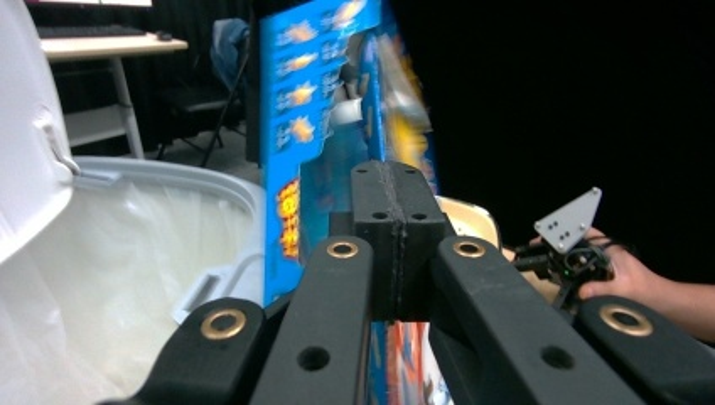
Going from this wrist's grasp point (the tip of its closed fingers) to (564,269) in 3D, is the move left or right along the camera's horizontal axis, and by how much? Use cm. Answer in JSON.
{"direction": "right", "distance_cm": 24.0}

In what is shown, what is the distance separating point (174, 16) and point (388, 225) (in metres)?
2.388

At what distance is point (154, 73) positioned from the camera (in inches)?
82.12

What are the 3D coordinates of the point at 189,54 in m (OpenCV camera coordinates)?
(-0.997, -0.878, 2.161)

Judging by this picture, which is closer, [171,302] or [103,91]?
[171,302]

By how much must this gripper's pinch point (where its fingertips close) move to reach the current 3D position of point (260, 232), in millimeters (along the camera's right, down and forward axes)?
(-55, 12, 58)

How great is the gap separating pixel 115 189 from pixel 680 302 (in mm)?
564

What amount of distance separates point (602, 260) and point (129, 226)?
0.472 m

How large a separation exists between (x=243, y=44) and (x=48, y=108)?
1.884 metres

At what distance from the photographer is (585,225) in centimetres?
41.4

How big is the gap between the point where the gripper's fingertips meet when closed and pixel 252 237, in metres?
0.081

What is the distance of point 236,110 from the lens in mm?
2093

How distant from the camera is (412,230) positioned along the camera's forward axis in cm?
8.8

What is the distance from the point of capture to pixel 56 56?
1237 mm

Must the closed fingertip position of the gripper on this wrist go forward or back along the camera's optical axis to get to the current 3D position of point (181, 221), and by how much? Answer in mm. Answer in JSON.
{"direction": "forward", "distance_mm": 121}

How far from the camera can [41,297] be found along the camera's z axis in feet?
0.736

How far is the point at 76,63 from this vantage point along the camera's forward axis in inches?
69.89

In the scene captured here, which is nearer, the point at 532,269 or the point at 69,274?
the point at 69,274

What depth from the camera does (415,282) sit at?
0.294 feet

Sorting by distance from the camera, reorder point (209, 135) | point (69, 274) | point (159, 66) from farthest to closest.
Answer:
point (209, 135) → point (159, 66) → point (69, 274)

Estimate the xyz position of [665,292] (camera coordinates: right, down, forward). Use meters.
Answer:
(0.354, 0.103, 0.418)

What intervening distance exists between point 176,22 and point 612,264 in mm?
2311

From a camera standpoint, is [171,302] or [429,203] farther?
[171,302]

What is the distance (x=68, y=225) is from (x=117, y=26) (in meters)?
1.920

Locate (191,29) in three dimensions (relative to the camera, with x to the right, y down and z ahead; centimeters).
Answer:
(-95.9, -99.9, 209.7)

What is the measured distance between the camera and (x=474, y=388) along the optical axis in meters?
0.065

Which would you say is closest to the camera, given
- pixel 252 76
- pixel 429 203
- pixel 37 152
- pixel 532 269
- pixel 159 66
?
pixel 429 203
